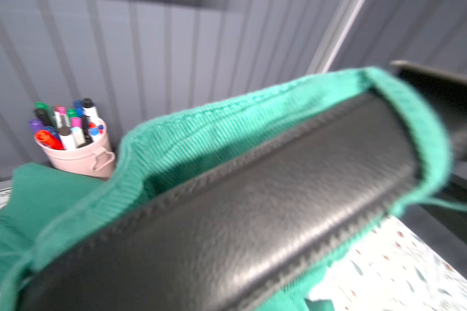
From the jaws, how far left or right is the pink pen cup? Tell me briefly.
It comes to 21.3 centimeters left.
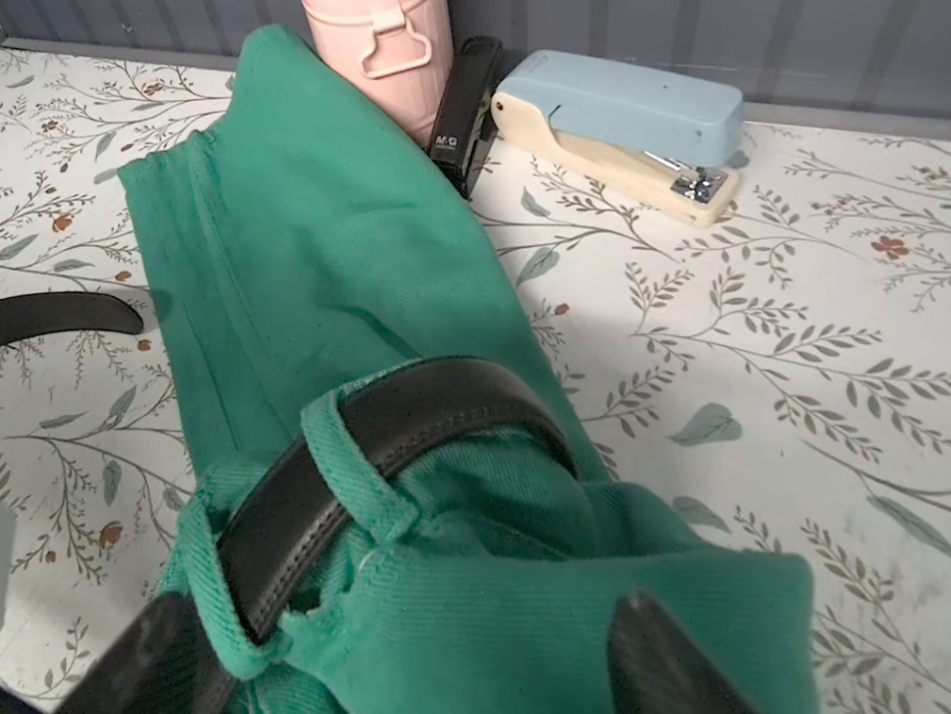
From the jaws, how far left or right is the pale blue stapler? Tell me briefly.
It comes to 12.4 centimeters right.
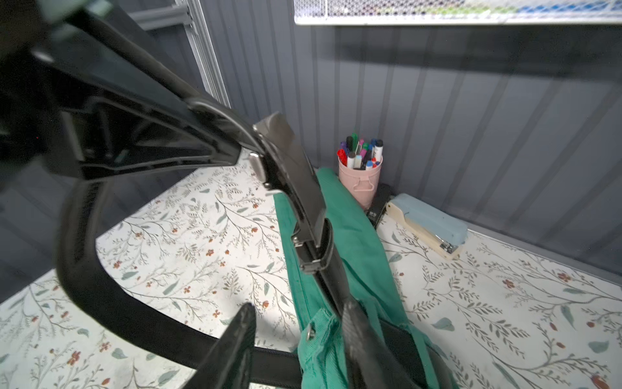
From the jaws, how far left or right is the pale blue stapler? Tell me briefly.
It comes to 25.4 centimeters right.
